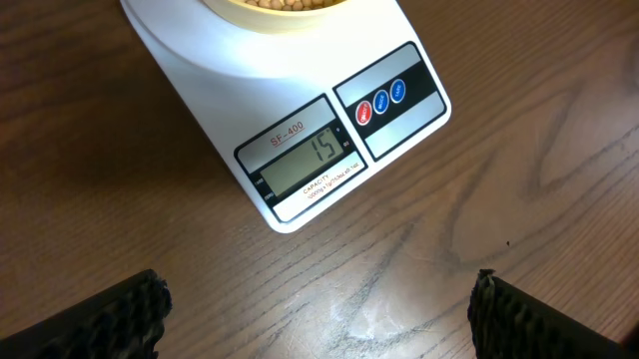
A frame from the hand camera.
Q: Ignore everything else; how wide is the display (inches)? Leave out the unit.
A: 0.7
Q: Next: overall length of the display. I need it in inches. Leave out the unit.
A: 2.0
